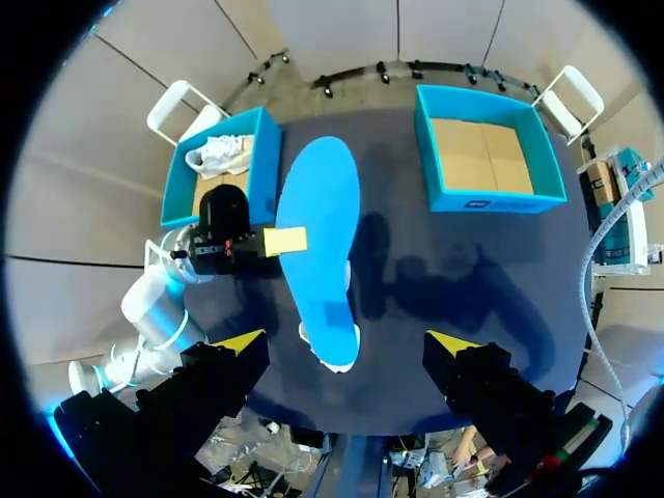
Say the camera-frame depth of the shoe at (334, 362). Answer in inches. The camera is 9.9 inches from the shoe at (334, 362).
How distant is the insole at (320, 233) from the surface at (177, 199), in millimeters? Straight line: 671 millimeters.
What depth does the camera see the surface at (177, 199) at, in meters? The camera is 0.557 meters from the surface at (177, 199).
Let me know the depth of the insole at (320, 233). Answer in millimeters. The insole at (320, 233) sits about 202 millimeters away.
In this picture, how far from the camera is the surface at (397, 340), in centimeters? Its depth is about 50.4 centimeters.
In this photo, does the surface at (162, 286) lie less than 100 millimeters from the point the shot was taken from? No.
